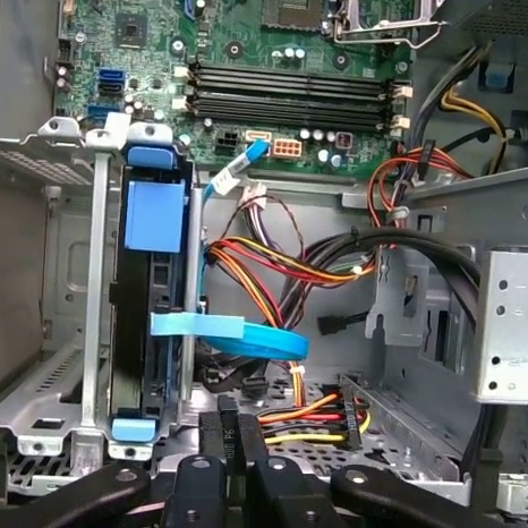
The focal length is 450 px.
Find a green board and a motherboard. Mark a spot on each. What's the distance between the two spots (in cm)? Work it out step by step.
Green board: pixel (231, 18), depth: about 30.5 cm
Motherboard: pixel (235, 64), depth: about 30.3 cm
Gap in the image plane: about 3.3 cm
Depth gap = 30.5 - 30.3 = 0.2 cm
Distance = sqrt(gap in the image plane^2 + depth gap^2) = sqrt(3.3^2 + 0.2^2) = 3.3 cm
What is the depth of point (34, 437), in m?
0.172
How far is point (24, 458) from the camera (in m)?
0.171
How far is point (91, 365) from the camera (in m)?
0.176
